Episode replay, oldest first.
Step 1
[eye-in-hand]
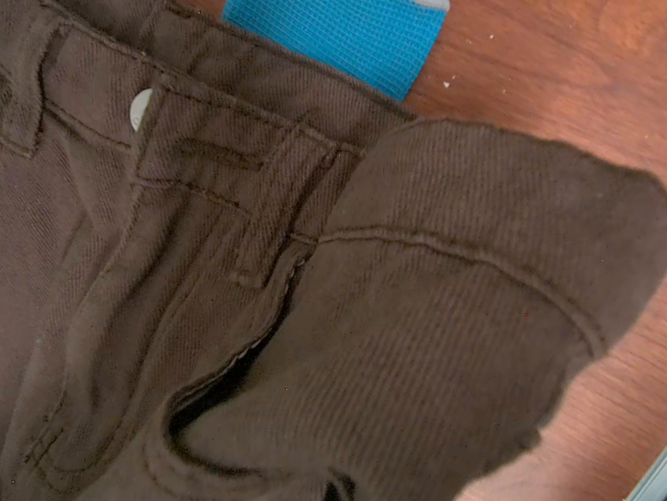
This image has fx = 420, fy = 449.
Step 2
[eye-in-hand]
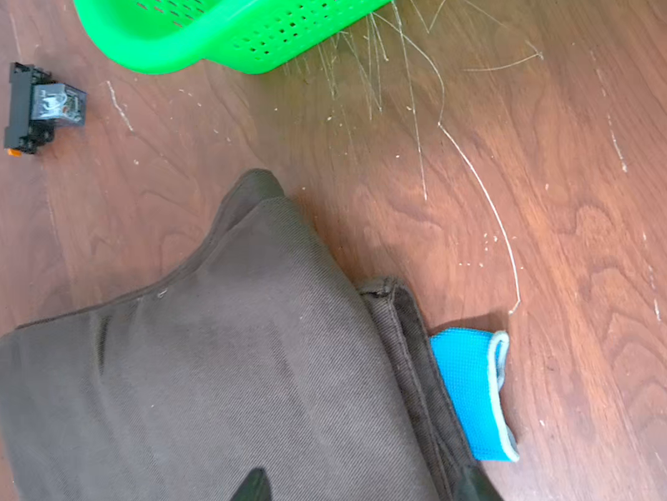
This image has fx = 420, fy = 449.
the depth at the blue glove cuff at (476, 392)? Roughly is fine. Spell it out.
Twenty-three centimetres.

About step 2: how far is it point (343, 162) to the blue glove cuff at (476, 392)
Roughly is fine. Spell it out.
Sixteen centimetres.

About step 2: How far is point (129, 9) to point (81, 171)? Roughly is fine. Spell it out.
Eighteen centimetres.

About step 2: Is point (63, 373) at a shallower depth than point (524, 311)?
No.

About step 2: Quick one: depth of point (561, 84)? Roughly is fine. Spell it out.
Twenty-three centimetres.

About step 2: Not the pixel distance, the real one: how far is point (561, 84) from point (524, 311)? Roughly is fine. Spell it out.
Twelve centimetres.

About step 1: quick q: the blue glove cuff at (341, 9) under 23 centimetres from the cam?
Yes.

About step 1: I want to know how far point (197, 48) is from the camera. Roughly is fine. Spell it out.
Sixteen centimetres.

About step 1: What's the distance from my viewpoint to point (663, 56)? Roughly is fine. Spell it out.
Thirteen centimetres.

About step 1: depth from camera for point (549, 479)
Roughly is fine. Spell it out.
Seventeen centimetres.

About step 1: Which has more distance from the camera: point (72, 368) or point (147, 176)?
Point (72, 368).

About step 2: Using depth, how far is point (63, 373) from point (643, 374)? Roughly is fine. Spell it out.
Thirty-six centimetres.

